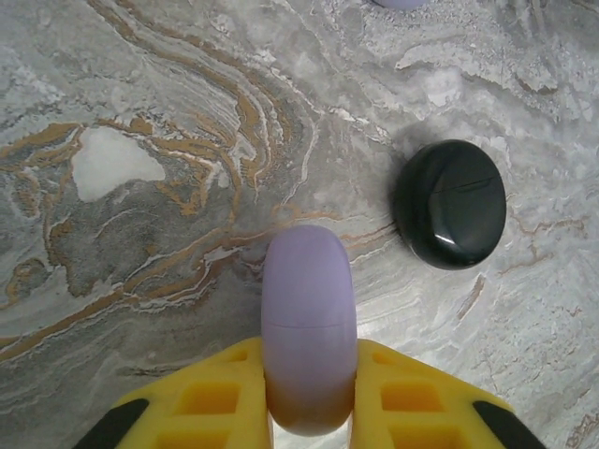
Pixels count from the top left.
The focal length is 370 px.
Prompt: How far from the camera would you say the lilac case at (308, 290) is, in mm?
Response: 72 mm or so.

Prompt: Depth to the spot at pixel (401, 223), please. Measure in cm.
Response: About 13.2 cm.

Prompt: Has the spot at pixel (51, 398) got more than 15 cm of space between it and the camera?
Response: No.

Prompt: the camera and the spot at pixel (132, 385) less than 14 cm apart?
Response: Yes.

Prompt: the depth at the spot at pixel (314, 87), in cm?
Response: 12.5 cm from the camera.

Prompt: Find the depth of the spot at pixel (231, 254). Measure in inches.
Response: I'd say 4.3 in.

